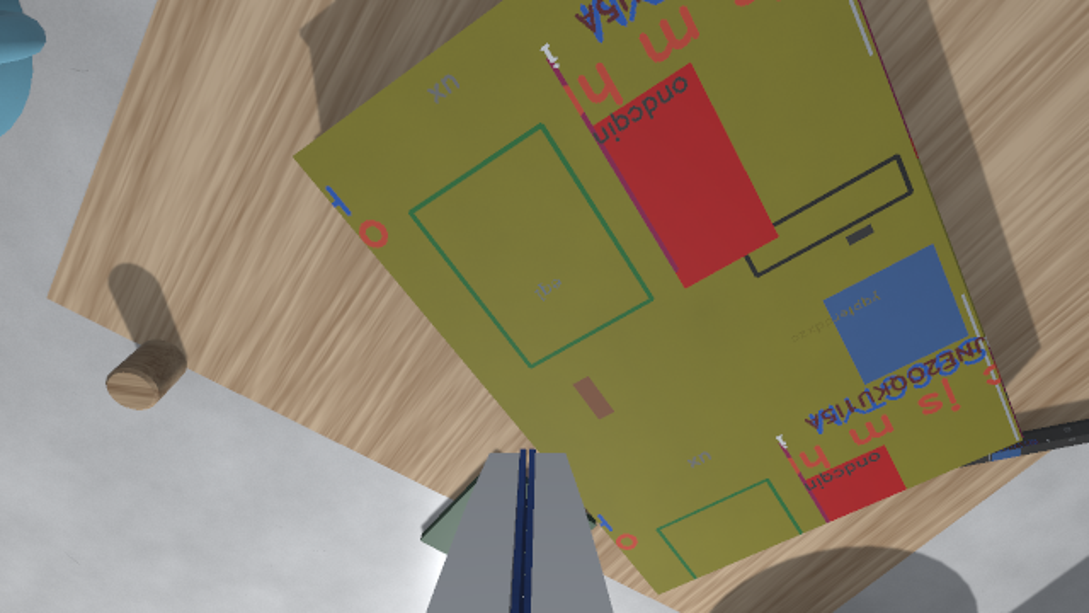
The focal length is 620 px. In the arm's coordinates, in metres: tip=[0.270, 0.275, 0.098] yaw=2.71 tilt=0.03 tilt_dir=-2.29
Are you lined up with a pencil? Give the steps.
Pencil: pixel (1042, 441)
Going straight down, the gripper lands at: (532, 296)
Error right in the picture ≈ 0.211 m
Error up in the picture ≈ -0.074 m
Picture right, in the arm's axes = (cos(yaw), sin(yaw)) = (cos(2.71), sin(2.71)) = (-0.908, 0.418)
Picture up, in the arm's axes = (-sin(yaw), cos(yaw)) = (-0.418, -0.908)
Move = error right · picture right + error up · picture up = 0.211 · (-0.908, 0.418) + (-0.074) · (-0.418, -0.908) = (-0.161, 0.155) m
Target = tip + move = (0.270, 0.275) + (-0.161, 0.155) = (0.109, 0.430) m
Distance to move = √((-0.161)² + 0.155²) = 0.223 m
Lined up (within 0.02 m)? 0.223 ≥ 0.02, so no
